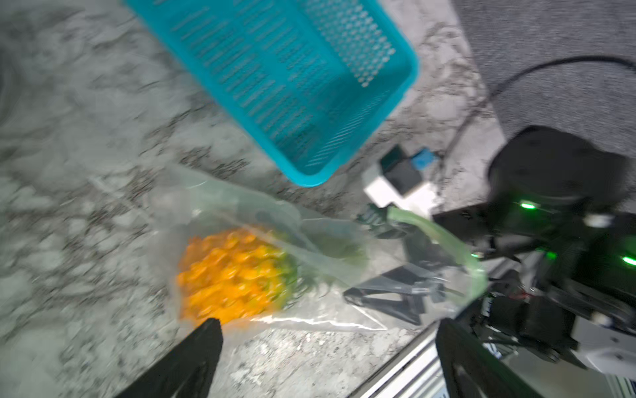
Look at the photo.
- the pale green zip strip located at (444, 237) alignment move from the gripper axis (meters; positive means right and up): (0.100, -0.021)
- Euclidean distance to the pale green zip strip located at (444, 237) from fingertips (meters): 0.137
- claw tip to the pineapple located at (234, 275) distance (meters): 0.167
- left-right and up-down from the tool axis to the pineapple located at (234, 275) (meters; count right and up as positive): (-0.094, -0.080)
